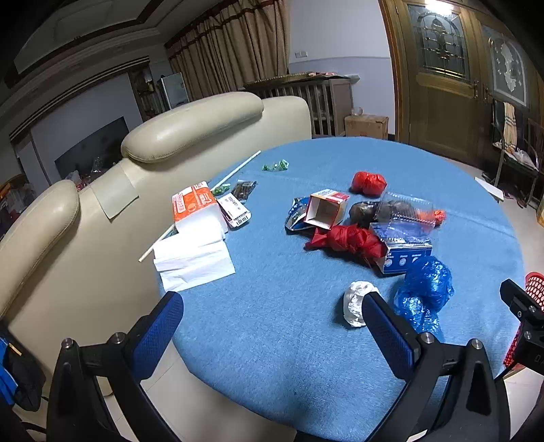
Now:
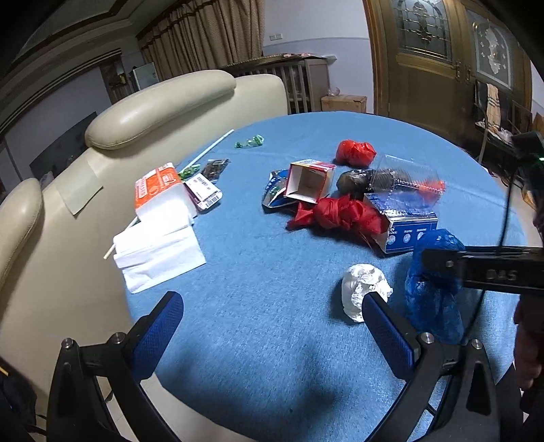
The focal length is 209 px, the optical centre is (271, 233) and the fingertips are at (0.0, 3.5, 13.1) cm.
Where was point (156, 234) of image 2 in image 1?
[192, 245]
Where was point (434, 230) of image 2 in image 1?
[426, 256]
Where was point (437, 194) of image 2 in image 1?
[430, 225]
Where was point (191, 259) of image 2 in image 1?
[222, 269]
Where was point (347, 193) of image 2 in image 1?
[356, 222]
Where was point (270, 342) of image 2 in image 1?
[284, 338]
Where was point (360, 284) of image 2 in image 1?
[356, 296]
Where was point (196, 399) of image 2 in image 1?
[219, 382]
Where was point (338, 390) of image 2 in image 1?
[334, 379]
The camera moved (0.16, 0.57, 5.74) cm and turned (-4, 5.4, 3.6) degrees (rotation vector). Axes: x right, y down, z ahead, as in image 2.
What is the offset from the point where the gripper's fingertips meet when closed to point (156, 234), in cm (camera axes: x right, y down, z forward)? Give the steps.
Same point in image 1: (192, 245)
Lens distortion: too large to triangulate
Depth ≈ 26.2 cm
Right of the camera ≈ -16.2 cm
Down from the camera ≈ 0.2 cm
Offset = (right, down, depth) - fingertips = (-16.2, 0.2, 26.2) - (0.0, 3.5, 13.1) = (-16.2, -3.3, 13.1) cm
Would the fingertips close on that exact spot? no
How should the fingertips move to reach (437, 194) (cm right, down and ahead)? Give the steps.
Same point in image 1: (430, 225)
Lens distortion: too large to triangulate
Depth ≈ 19.0 cm
Right of the camera ≈ 19.9 cm
Down from the camera ≈ -4.7 cm
Offset = (right, down, depth) - fingertips = (19.9, -4.7, 19.0) - (0.0, 3.5, 13.1) = (19.9, -8.2, 5.9) cm
Would the fingertips close on that exact spot? no
